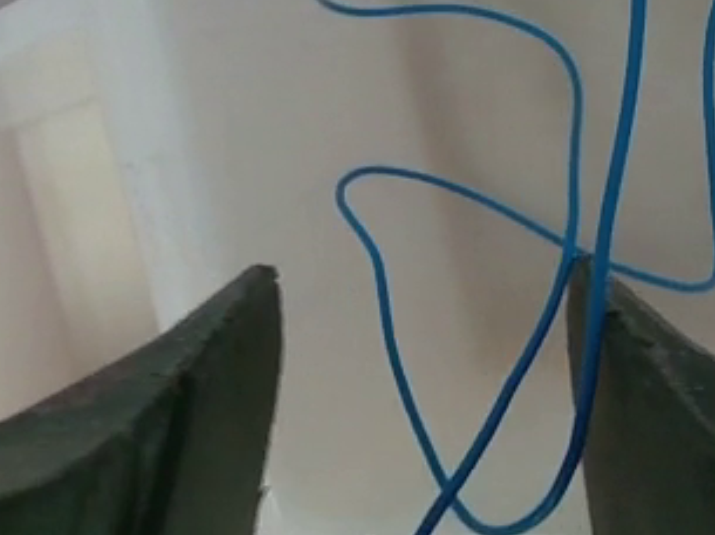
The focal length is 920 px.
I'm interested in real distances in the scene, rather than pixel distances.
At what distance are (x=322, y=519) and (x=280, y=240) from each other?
5.2 centimetres

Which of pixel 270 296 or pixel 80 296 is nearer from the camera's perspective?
pixel 270 296

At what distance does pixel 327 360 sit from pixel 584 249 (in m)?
0.07

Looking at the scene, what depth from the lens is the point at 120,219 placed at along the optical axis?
0.995 feet

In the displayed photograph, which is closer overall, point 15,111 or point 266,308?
point 266,308

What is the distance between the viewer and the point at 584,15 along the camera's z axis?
19.4cm

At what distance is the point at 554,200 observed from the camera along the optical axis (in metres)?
0.21

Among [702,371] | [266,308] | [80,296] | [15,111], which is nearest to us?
[702,371]

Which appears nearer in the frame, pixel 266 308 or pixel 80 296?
pixel 266 308

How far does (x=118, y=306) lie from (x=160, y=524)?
0.24 metres

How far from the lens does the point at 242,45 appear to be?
176 mm

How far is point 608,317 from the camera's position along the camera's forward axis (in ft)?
0.39

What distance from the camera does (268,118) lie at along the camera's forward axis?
181mm

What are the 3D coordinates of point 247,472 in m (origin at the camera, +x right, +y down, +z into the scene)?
(-0.013, 0.025, 0.120)

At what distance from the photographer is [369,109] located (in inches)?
8.24

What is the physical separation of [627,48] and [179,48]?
0.306ft

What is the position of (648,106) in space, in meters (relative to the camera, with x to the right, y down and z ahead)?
(0.063, -0.035, 0.191)

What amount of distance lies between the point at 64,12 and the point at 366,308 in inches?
3.37

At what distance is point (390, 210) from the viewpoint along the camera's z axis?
0.21 metres

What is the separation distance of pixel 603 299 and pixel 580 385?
15 millimetres

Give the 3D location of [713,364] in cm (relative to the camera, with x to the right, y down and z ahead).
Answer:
(4.0, 1.1, 10.1)

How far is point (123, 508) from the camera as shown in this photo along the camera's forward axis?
0.07 metres

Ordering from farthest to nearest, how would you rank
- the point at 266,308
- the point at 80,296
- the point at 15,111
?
1. the point at 80,296
2. the point at 15,111
3. the point at 266,308
